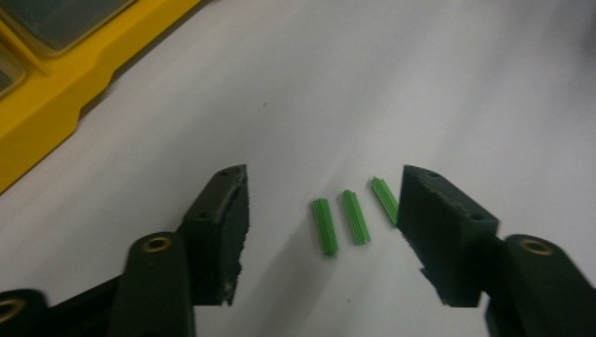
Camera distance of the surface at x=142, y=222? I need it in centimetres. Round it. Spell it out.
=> fourteen centimetres
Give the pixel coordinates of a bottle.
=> not visible
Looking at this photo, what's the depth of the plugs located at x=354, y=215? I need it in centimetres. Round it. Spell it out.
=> fourteen centimetres
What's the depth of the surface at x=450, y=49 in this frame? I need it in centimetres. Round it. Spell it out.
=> nineteen centimetres
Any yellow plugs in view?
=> no
